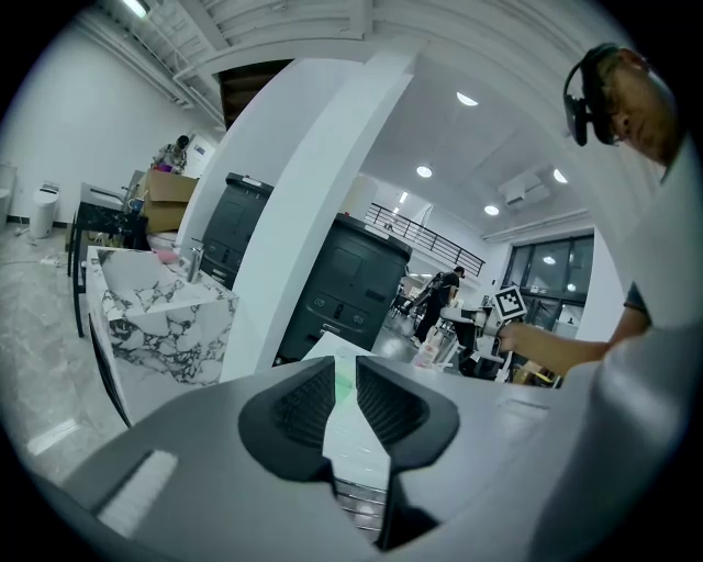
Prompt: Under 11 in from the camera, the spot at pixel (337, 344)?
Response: no

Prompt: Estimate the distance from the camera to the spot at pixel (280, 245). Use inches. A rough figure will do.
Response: Approximately 23 in.

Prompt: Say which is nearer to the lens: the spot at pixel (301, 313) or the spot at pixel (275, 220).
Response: The spot at pixel (275, 220) is the nearer one.

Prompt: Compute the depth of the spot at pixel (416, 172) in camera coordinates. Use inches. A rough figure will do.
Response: It's about 202 in away.

